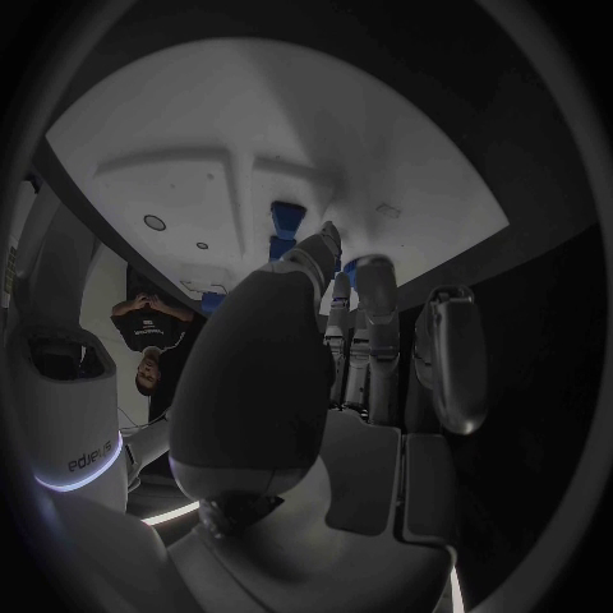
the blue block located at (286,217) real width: 1.8 cm.
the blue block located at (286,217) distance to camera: 10.6 cm.
